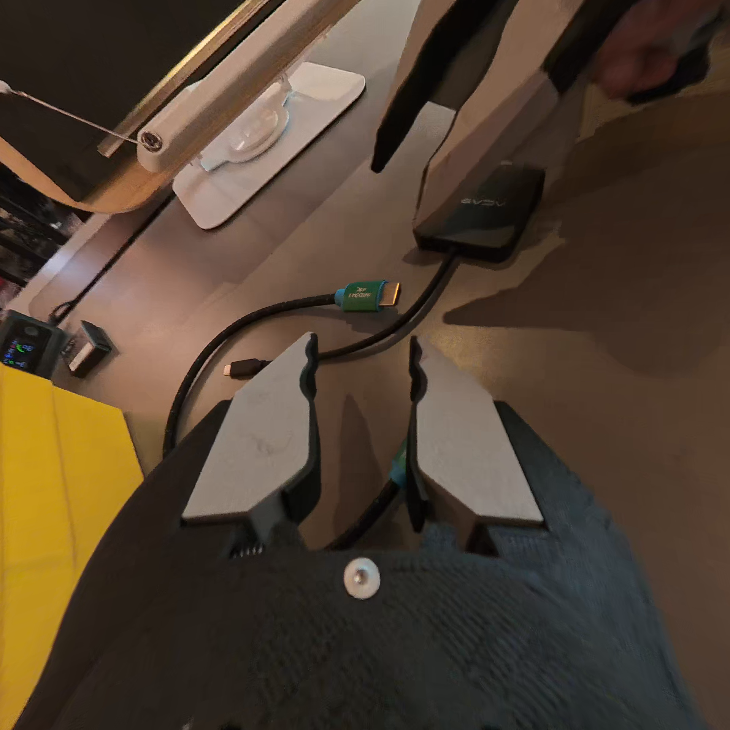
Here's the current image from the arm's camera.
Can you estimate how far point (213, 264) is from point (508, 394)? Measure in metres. ~0.275 metres
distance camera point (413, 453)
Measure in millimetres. ~76 millimetres
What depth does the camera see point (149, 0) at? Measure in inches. ~7.4 inches
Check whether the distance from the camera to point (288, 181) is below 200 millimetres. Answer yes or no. no
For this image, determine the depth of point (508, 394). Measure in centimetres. ~14.6 centimetres
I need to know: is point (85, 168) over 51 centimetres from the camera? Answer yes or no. no
